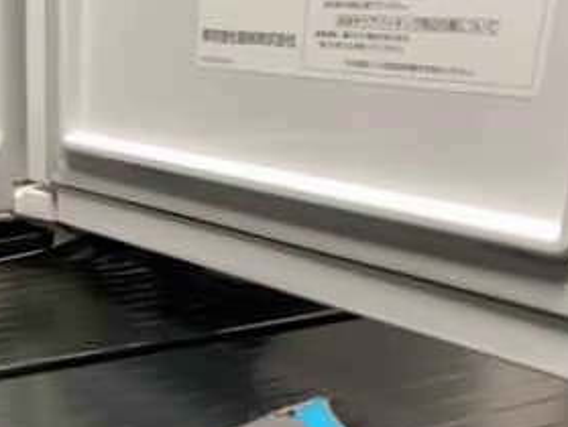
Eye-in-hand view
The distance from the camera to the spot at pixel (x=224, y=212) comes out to 0.375m.
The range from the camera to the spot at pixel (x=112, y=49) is 0.416m.
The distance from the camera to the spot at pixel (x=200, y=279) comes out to 0.499m.
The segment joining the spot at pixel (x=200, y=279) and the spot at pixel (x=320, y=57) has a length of 0.196m.
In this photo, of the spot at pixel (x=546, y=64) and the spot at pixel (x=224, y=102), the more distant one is the spot at pixel (x=224, y=102).
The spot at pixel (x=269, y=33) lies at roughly 0.351m from the camera.
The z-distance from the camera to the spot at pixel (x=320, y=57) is 0.335m.
